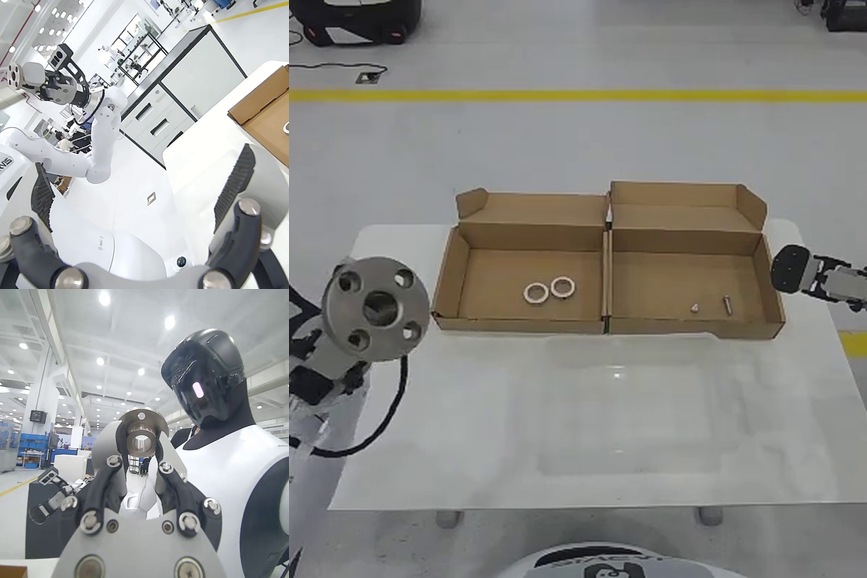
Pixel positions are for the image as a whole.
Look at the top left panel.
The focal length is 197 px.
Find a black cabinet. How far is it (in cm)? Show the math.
Position in the image: (189, 61)
Edge pixels: (133, 142), (225, 45)
Size in pixels = √((225 − 133)² + (142 − 45)²) = 134 px
Physical size ≈ 71.9 cm
Depth = focal length × physical size / size in pixels = 197 × 71.9 / 134 = 105.7 cm
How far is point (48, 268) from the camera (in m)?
0.060
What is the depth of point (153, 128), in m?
1.138
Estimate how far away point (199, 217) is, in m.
0.537
